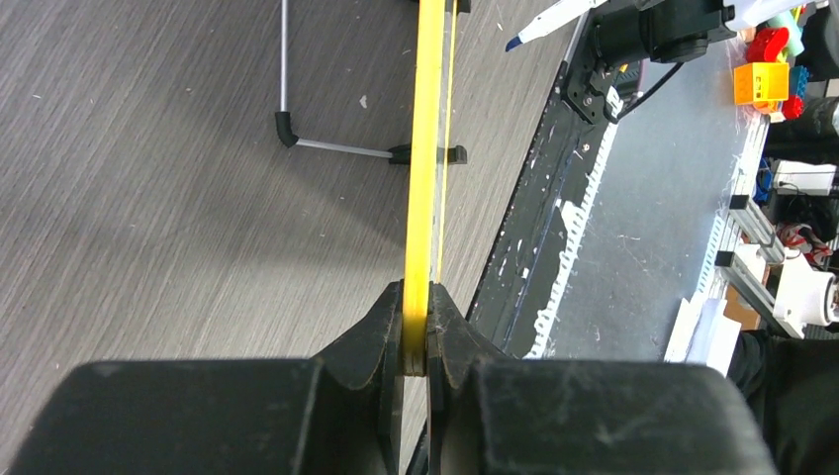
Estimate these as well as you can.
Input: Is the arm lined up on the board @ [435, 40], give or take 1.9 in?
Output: no
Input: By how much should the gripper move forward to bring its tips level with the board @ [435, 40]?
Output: about 3 cm
